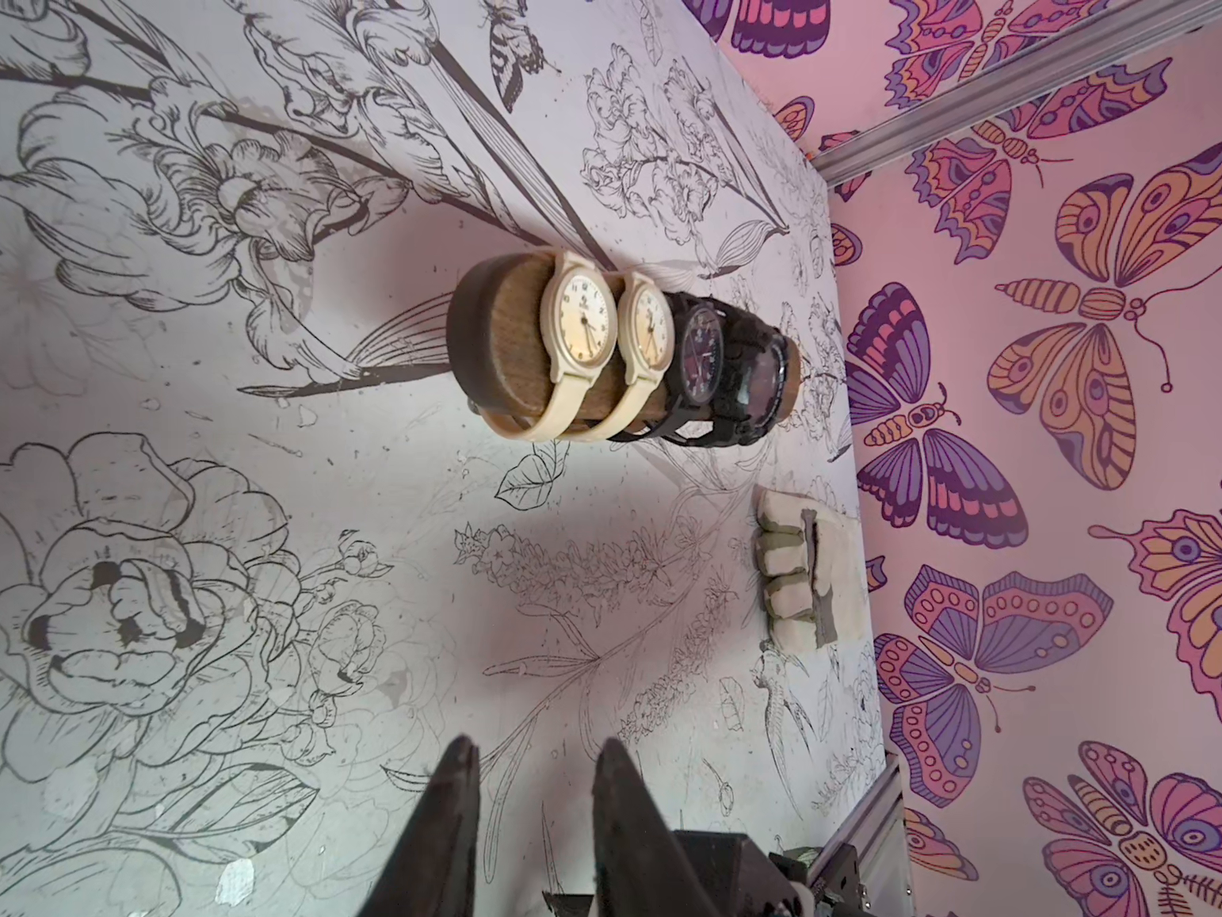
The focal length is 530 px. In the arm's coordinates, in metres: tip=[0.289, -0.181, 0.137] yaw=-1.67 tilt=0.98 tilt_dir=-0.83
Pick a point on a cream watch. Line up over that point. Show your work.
Cream watch: at (579, 331)
Spot straight below the gripper: (280, 680)
Offset right in the image ≈ 0.049 m
Offset up in the image ≈ 0.104 m
Image right, in the arm's axes = (cos(yaw), sin(yaw)) = (cos(-1.67), sin(-1.67)) = (-0.099, -0.995)
Image up, in the arm's axes = (-sin(yaw), cos(yaw)) = (0.995, -0.099)
Move = offset right × image right + offset up × image up = 0.049 × (-0.099, -0.995) + 0.104 × (0.995, -0.099) = (0.099, -0.059) m
New position = tip + move = (0.289, -0.181) + (0.099, -0.059) = (0.388, -0.240) m
Distance to move = √(0.099² + (-0.059)²) = 0.115 m
Lined up before the move (within 0.02 m)? 0.115 ≥ 0.02, so no
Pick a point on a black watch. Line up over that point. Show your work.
Black watch: at (696, 371)
Spot straight below the gripper: (280, 680)
Offset right in the image ≈ 0.125 m
Offset up in the image ≈ 0.113 m
Image right, in the arm's axes = (cos(yaw), sin(yaw)) = (cos(-1.67), sin(-1.67)) = (-0.099, -0.995)
Image up, in the arm's axes = (-sin(yaw), cos(yaw)) = (0.995, -0.099)
Move = offset right × image right + offset up × image up = 0.125 × (-0.099, -0.995) + 0.113 × (0.995, -0.099) = (0.100, -0.136) m
New position = tip + move = (0.289, -0.181) + (0.100, -0.136) = (0.389, -0.317) m
Distance to move = √(0.100² + (-0.136)²) = 0.169 m
Lined up before the move (within 0.02 m)? 0.169 ≥ 0.02, so no
